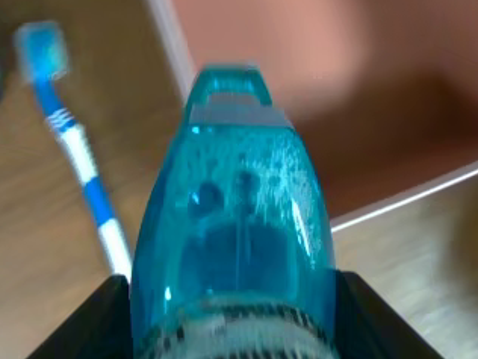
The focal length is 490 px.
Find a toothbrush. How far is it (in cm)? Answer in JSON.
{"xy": [40, 41], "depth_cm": 31.9}
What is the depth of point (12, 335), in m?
0.342
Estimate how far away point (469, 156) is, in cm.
30.9
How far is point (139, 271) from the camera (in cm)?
8.7
